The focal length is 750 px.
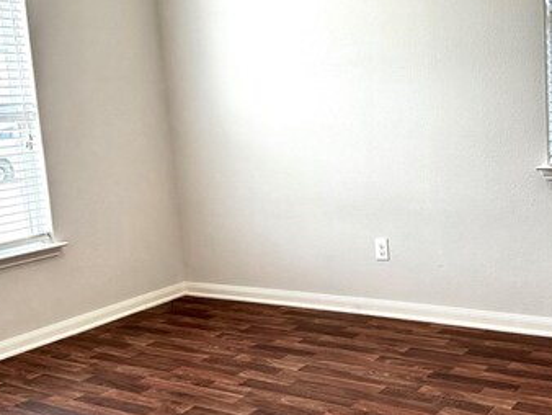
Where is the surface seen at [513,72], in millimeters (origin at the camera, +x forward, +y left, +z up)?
(3301, -1065, 604)

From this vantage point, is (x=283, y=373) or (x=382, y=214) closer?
(x=283, y=373)

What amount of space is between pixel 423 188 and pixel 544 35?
918 millimetres

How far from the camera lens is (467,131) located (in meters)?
3.48

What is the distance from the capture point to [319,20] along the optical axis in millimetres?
3867

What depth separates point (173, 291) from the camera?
467 cm

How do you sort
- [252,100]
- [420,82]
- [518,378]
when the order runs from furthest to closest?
[252,100], [420,82], [518,378]

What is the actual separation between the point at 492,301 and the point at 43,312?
2273 millimetres

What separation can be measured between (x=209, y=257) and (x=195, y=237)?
0.52 ft

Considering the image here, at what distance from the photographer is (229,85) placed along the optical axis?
430 cm

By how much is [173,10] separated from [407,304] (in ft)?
7.17

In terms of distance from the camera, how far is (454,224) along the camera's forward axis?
3601mm

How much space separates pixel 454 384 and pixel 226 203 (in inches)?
77.5

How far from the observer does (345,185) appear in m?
3.94

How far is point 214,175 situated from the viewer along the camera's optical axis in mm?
4470

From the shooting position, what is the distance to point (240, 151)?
170 inches

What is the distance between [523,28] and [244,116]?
5.44 ft

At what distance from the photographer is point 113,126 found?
427cm

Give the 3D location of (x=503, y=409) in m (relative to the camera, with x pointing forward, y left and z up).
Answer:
(2.64, -0.82, -0.72)

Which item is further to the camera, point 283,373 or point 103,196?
point 103,196

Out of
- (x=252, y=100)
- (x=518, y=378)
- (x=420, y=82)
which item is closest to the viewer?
(x=518, y=378)

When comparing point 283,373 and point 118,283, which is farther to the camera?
point 118,283

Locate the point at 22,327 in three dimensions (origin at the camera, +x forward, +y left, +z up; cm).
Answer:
(384, 128, -60)
